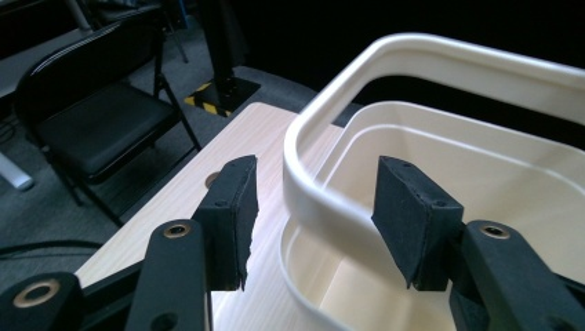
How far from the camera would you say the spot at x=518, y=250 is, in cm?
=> 6.2
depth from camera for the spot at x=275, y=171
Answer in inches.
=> 23.0
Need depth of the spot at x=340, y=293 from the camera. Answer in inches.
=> 16.6
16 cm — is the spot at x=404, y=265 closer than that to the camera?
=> yes
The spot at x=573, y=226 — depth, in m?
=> 0.200
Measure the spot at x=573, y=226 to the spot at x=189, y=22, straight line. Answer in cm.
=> 284.6
